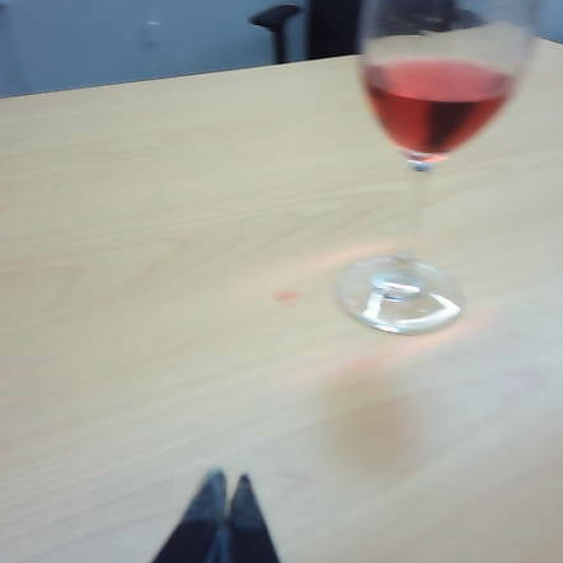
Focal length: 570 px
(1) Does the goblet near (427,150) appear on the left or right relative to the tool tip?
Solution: right
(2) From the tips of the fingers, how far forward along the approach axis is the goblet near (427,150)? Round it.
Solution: about 0.20 m
